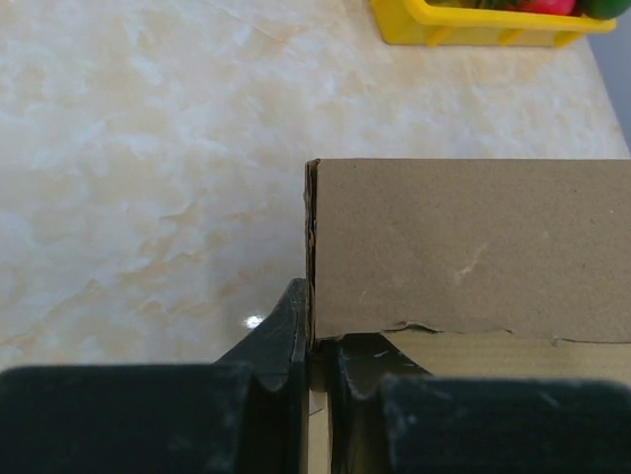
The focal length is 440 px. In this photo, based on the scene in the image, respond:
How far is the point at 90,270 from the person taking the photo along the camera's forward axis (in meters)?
0.26

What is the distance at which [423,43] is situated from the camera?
1.461 ft

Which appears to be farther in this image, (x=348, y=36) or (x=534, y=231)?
(x=348, y=36)

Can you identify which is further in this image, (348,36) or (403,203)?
(348,36)

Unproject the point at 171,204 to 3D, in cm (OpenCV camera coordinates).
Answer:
(-9.5, -2.2, 28.9)

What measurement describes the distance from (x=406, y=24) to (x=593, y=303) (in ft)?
1.23

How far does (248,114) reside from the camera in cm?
33.4

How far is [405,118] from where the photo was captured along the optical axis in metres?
0.41

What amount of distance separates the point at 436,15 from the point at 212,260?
0.934ft

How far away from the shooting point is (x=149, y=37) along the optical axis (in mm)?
311

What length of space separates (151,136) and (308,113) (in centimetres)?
13.0

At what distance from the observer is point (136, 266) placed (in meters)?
0.27

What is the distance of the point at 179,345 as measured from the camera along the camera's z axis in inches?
10.63

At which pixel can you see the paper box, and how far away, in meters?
[479,249], 0.098 meters

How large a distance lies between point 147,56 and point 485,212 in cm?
28.5

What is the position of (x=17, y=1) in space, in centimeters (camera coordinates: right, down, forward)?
(-18.9, -14.9, 27.4)

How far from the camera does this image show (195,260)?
287 millimetres

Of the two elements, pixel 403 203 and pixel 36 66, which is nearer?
pixel 403 203
